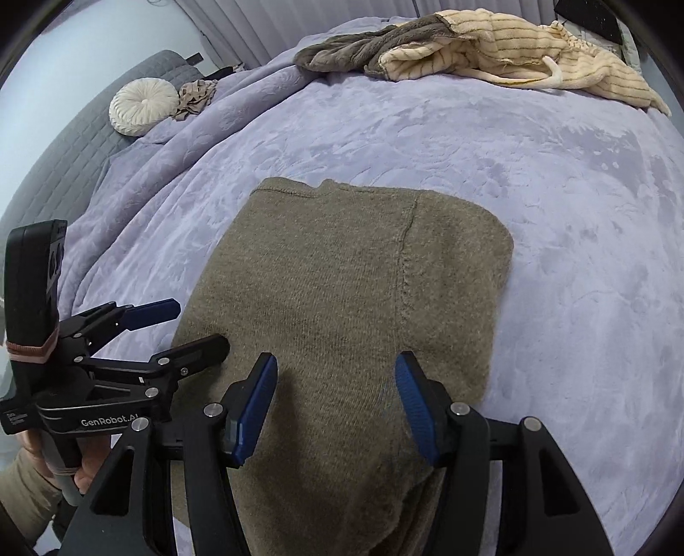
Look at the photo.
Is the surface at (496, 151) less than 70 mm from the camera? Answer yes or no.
No

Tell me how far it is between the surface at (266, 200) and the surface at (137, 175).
About 461 mm

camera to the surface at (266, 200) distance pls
About 218 mm

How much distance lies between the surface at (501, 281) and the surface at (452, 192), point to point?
About 89 mm

